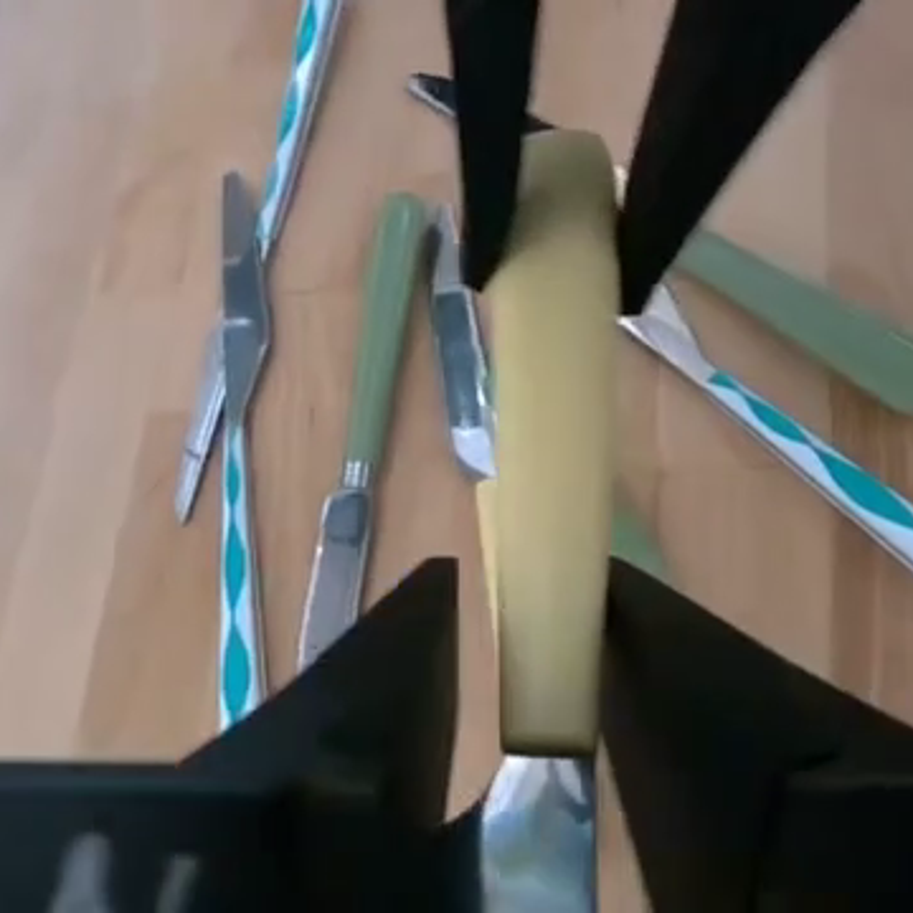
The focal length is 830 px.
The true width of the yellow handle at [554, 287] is 1.4 cm.
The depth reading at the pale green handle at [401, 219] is 29.0 cm.
